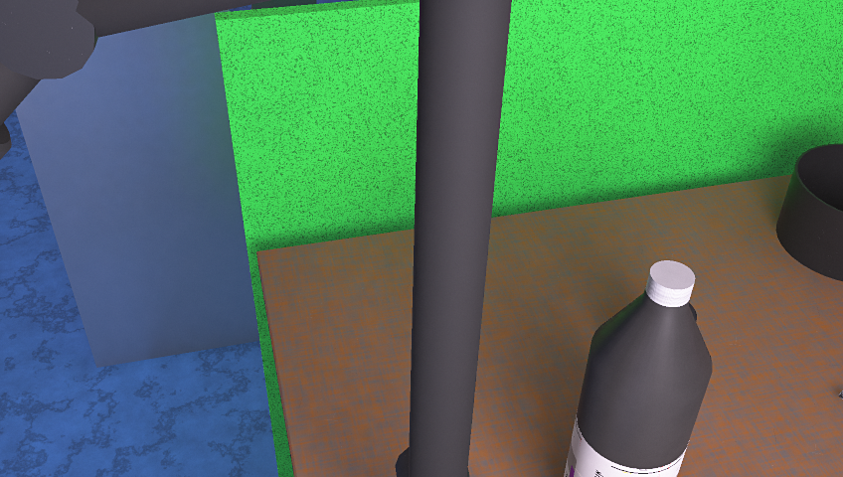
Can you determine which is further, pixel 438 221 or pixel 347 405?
pixel 347 405

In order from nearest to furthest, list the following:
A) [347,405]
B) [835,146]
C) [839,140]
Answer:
1. [347,405]
2. [835,146]
3. [839,140]

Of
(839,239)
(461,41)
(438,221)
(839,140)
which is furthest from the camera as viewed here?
(839,140)

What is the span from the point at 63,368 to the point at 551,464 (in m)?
1.682

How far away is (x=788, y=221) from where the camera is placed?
108.8 centimetres

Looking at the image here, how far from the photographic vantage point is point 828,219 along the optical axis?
1.025 meters

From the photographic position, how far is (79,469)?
1941mm

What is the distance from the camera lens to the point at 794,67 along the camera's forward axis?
1.186m

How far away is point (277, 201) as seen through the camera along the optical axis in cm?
110.8

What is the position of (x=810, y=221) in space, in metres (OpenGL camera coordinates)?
(0.469, 0.021, -1.048)

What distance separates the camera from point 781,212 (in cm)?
111.6

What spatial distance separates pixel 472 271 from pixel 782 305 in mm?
683

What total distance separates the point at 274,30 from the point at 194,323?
4.391ft

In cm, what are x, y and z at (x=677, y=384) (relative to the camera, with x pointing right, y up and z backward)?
(17.7, -10.1, -60.2)

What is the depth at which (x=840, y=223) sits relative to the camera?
101.7 cm

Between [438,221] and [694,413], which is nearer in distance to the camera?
[438,221]

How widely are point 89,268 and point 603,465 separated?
159.5 cm

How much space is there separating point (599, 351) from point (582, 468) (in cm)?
11.8

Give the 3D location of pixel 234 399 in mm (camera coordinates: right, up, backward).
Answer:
(-454, -391, -2104)

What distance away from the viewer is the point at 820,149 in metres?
1.120

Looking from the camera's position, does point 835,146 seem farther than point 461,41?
Yes

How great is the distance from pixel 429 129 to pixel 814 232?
2.585 feet

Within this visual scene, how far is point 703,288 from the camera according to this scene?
41.08 inches
